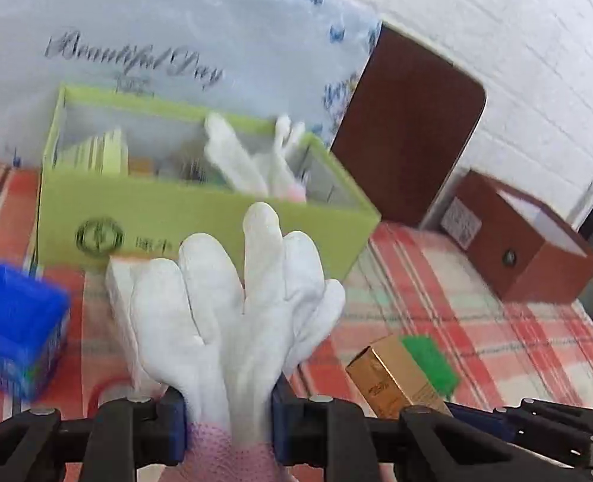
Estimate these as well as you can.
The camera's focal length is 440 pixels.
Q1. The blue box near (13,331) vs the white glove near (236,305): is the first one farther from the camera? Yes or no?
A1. yes

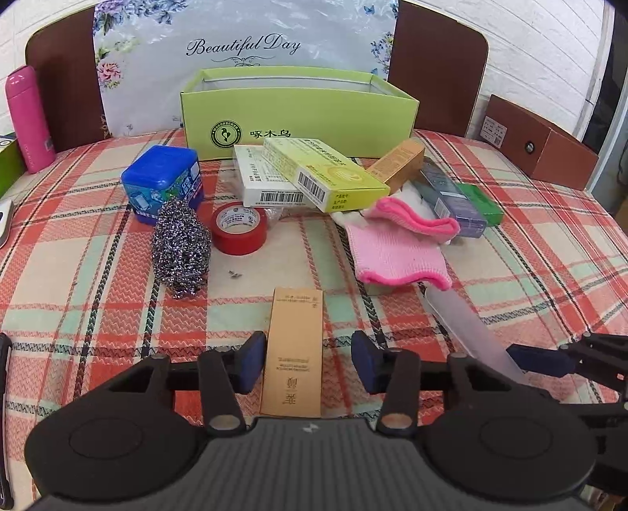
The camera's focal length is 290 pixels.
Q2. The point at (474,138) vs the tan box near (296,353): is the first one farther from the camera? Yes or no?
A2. yes

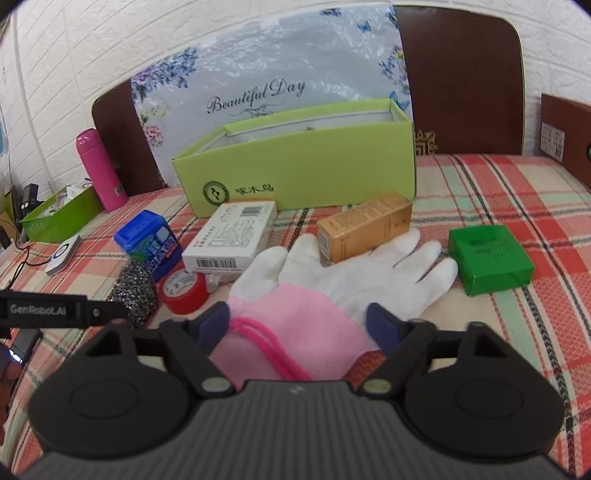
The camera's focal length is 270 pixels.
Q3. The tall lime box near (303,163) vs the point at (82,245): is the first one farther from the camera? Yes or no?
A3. no

